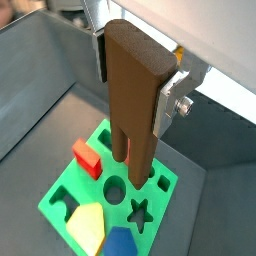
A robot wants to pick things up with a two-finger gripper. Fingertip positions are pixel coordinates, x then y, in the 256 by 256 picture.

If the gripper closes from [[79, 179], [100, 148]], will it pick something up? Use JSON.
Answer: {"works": true}

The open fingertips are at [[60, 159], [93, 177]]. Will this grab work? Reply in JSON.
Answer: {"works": false, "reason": "finger_hits_object"}

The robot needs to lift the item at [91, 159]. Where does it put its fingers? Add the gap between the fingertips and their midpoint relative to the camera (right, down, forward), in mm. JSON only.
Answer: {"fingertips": [[80, 174], [96, 150]], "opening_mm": 58, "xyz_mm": [-84, 59, 362]}

